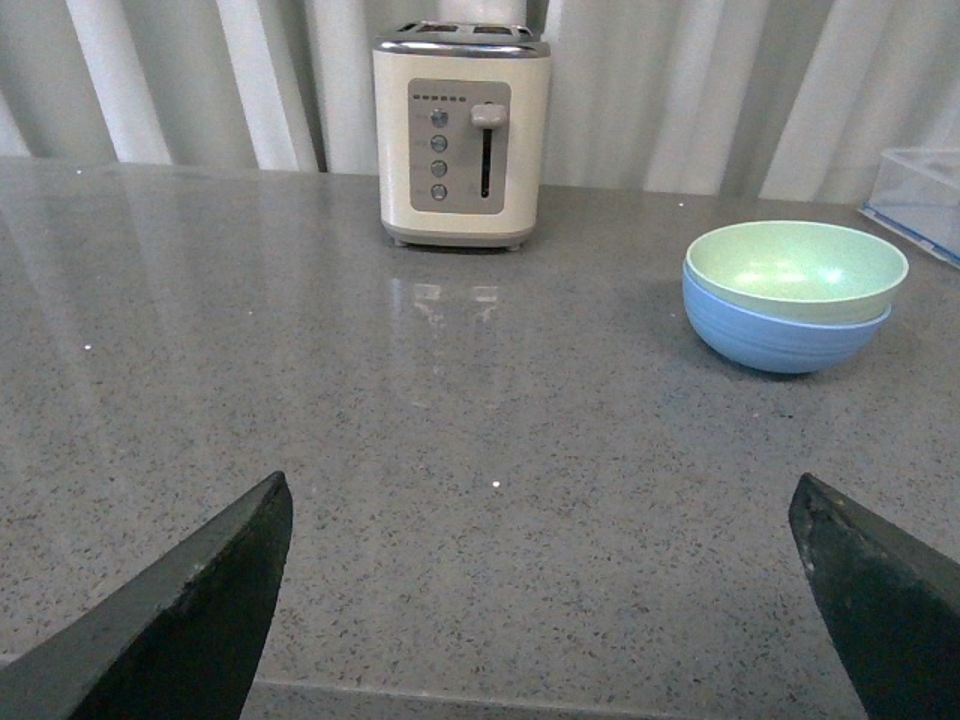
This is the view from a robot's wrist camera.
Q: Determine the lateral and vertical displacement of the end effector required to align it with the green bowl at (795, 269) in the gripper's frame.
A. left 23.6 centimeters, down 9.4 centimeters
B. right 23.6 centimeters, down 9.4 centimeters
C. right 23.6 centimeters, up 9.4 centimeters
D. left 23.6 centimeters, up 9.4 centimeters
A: B
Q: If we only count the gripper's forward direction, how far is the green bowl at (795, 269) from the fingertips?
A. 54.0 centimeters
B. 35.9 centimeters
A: B
